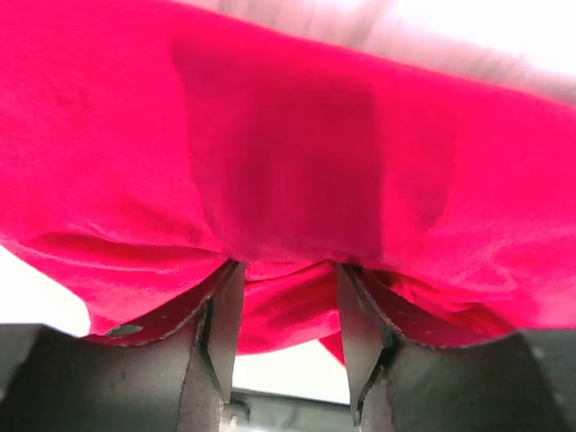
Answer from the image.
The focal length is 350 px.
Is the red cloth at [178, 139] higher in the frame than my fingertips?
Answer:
yes
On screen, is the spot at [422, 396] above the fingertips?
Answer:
no
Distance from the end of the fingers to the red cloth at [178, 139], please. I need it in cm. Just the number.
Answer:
6.8
